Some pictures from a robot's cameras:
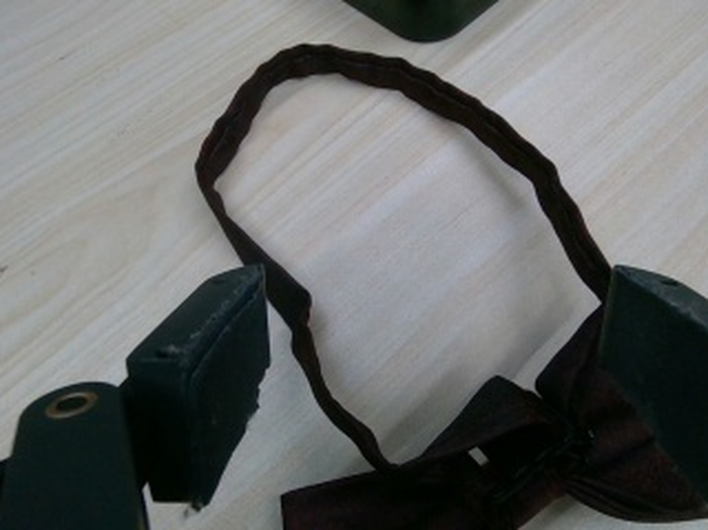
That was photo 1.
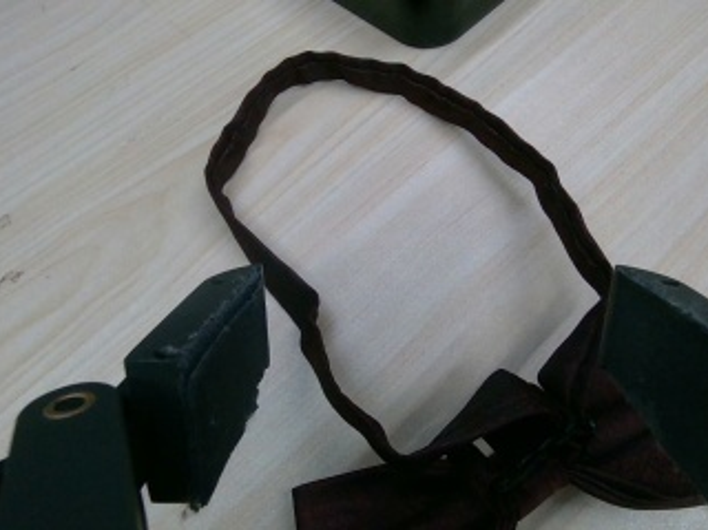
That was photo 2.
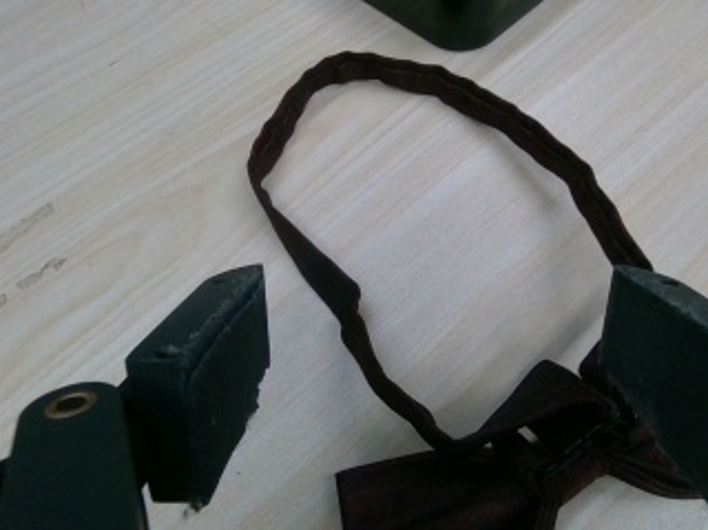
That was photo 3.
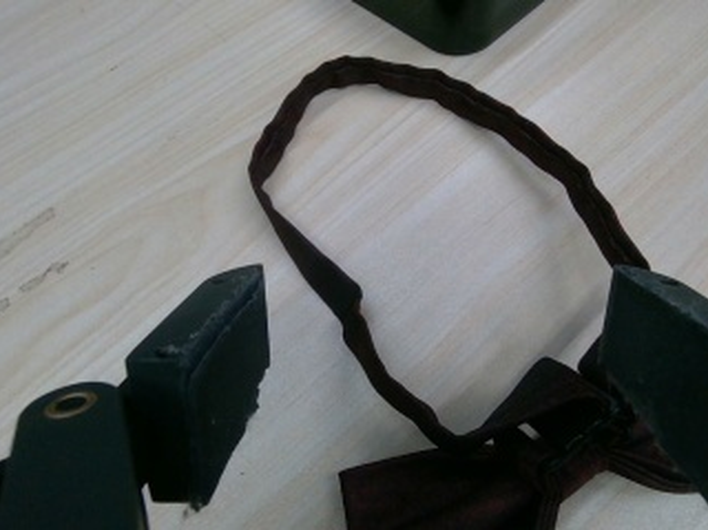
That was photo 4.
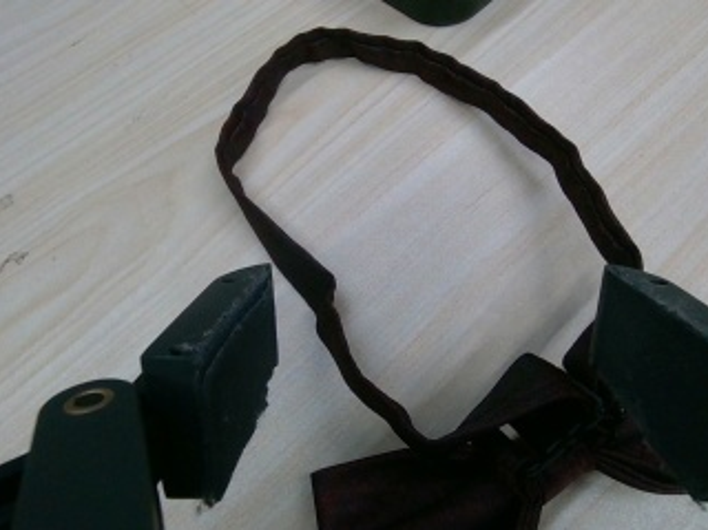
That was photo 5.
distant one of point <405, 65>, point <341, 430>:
point <405, 65>
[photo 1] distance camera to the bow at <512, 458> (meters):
0.101
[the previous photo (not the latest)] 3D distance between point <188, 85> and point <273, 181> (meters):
0.070
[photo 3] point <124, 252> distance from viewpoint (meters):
0.184
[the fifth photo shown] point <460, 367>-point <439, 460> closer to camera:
point <439, 460>
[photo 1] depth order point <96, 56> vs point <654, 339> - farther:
point <96, 56>
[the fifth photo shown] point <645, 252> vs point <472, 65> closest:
point <645, 252>
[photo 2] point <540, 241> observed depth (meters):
0.157
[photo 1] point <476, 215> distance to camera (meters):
0.160
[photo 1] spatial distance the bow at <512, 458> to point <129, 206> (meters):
0.155
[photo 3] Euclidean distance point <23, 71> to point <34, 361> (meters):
0.148
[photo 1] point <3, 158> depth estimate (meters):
0.201
